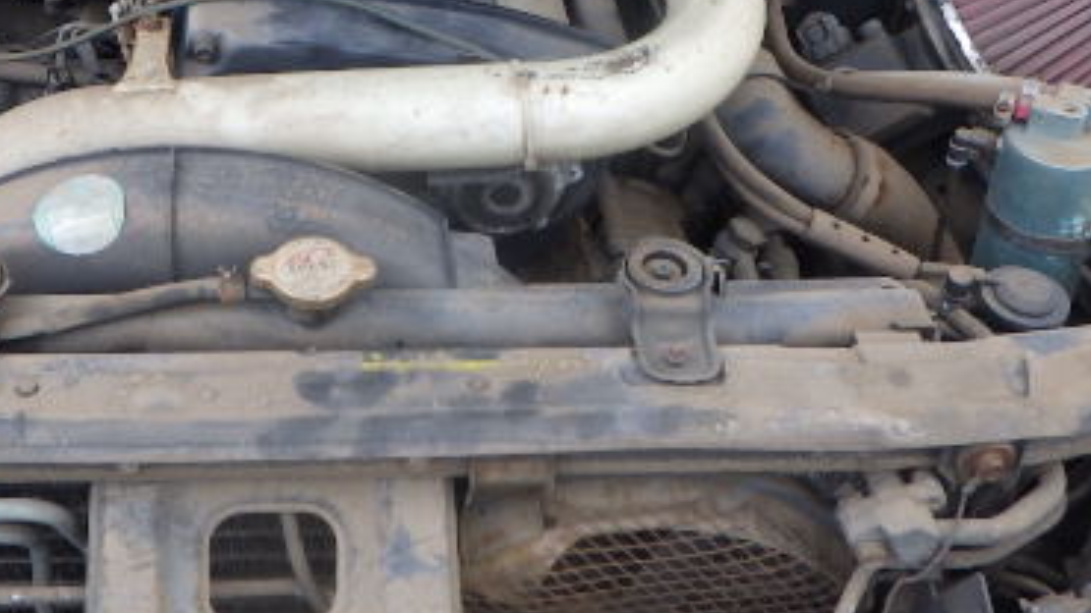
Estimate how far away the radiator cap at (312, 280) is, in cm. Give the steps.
Opposite edges: (247, 275), (377, 275)
Actual size ~ 7.6 cm
Apparent size = 377 - 247 = 130 px
Focal length ~ 1530 px
Distance = focal length * actual size / apparent size = 1530 * 7.6 / 130 = 89.4 cm
